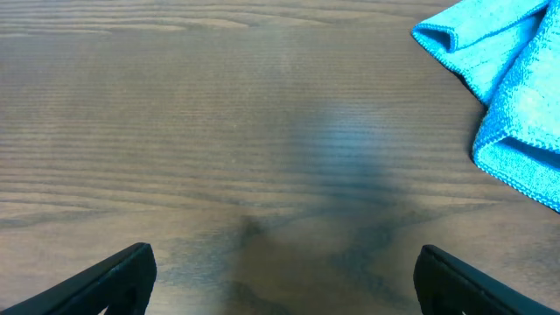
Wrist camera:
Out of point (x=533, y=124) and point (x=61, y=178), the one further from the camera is point (x=61, y=178).
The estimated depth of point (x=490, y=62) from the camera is 229 millimeters.
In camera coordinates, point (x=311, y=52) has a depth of 251 millimeters.
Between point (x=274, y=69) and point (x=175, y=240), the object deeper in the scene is point (x=274, y=69).
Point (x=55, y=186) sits 200 millimeters from the camera.
